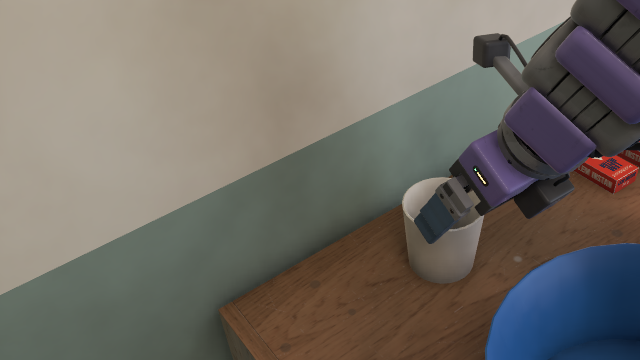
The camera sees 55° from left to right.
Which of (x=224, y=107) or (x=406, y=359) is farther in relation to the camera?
(x=406, y=359)

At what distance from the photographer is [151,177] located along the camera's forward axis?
1.752 ft

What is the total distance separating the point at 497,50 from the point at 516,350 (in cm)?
26.0

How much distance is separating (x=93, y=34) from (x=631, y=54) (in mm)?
356

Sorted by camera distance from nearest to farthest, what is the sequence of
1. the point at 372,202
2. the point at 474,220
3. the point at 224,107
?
the point at 224,107 < the point at 474,220 < the point at 372,202

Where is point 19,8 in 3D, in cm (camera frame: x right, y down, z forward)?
(-20.1, -11.5, 40.8)

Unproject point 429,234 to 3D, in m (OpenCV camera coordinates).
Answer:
(0.102, 0.051, 0.566)

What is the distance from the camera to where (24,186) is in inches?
18.50

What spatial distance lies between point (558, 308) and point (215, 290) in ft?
1.126

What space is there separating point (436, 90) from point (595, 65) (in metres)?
0.356

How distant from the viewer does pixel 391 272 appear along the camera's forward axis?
682mm

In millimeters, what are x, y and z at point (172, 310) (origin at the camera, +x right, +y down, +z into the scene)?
(-152, 134, 627)

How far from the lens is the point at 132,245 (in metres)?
0.557

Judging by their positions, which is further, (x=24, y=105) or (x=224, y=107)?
(x=224, y=107)

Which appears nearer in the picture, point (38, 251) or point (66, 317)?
point (38, 251)

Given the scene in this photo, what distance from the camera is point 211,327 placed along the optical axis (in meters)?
0.675

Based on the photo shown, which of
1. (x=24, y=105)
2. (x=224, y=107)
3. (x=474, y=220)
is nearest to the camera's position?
(x=24, y=105)

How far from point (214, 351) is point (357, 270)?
189mm

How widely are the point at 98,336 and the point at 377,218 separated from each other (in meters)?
0.345

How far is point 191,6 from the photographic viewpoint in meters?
0.479

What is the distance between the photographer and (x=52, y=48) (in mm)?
433

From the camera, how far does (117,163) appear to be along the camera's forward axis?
50.8 cm

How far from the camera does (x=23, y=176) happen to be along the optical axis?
0.466 m
